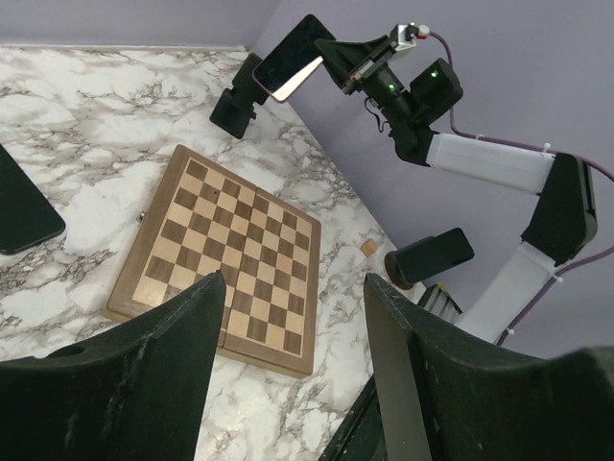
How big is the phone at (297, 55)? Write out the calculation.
Physical size ~ 14.2 cm
Edge pixels: (264, 90), (324, 28)
Size in the image = sqrt((324 - 264)**2 + (90 - 28)**2) = 86 px
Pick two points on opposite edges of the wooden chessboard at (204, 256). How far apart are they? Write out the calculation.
Physical size ~ 28.4 cm
Edge pixels: (140, 229), (316, 305)
Size in the image = sqrt((316 - 140)**2 + (305 - 229)**2) = 192 px
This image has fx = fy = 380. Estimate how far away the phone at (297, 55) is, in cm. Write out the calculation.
Depth = focal length * physical size / size in the image = 380 * 14.2 / 86 = 62.7 cm
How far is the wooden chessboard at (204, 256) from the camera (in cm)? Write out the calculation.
Depth = focal length * physical size / size in the image = 380 * 28.4 / 192 = 56.2 cm
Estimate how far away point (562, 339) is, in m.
0.811
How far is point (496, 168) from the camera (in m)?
0.527
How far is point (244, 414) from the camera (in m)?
0.471
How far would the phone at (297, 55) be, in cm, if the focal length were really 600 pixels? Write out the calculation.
Depth = focal length * physical size / size in the image = 600 * 14.2 / 86 = 99.1 cm
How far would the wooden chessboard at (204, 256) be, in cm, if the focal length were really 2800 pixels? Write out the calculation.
Depth = focal length * physical size / size in the image = 2800 * 28.4 / 192 = 414.2 cm
